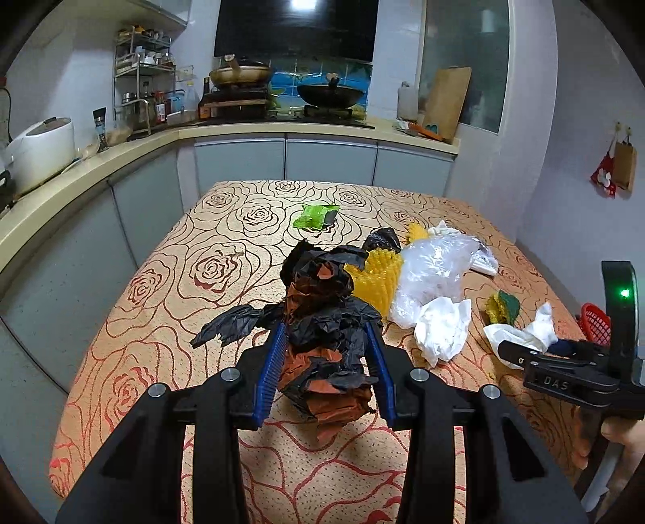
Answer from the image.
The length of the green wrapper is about 2.5 inches.
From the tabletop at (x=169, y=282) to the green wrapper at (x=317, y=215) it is 8.9 inches.
